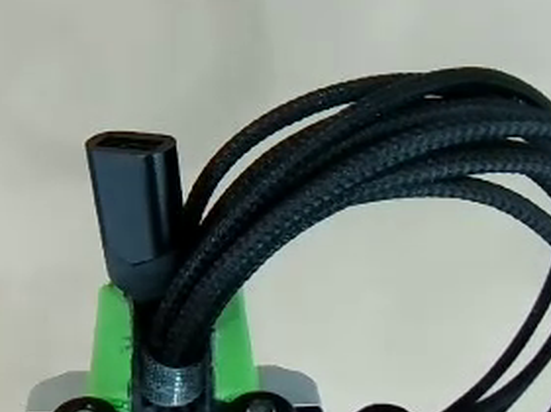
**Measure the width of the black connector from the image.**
1.5 centimeters.

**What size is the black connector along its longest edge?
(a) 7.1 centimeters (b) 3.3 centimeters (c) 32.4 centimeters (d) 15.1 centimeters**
(b) 3.3 centimeters

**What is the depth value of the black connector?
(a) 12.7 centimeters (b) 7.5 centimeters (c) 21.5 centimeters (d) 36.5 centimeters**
(a) 12.7 centimeters

